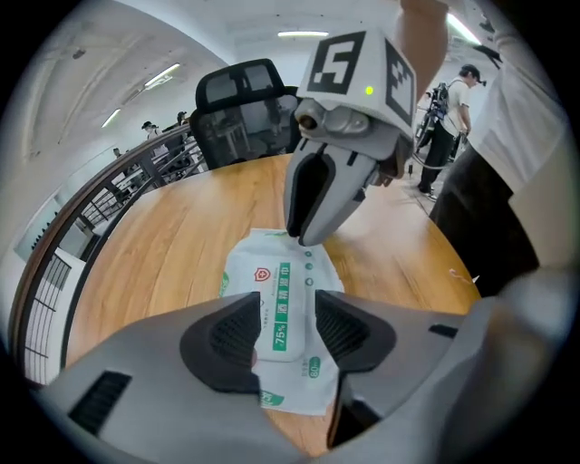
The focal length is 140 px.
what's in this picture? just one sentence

a gripper is reaching over a white and green packet on a table while a second gripper hovers above it.

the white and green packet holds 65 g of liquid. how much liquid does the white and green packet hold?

65 g

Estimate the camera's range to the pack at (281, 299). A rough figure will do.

The camera is separated from the pack at (281, 299) by 116 millimeters.

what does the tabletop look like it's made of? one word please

wood

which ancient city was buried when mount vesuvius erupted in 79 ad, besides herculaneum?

pompeii

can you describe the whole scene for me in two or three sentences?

it's a fisheye view of a bright indoor space, with a white and green packet lying on a table between gripper jaws. another gripper with black and white square markers points down at the packet. behind the table there's a black mesh chair, a railing and a few people in the background.

